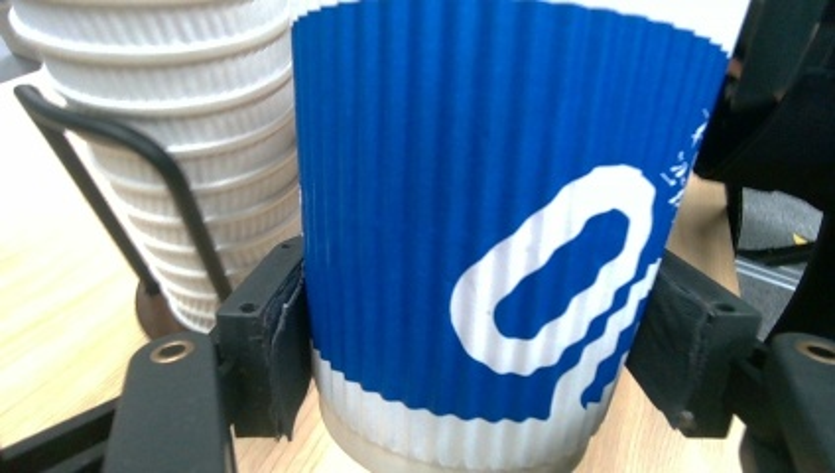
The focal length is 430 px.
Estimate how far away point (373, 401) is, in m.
0.067
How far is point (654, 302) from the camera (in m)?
0.079
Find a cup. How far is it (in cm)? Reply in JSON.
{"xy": [503, 117], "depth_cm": 4.7}
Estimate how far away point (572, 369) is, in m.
0.063
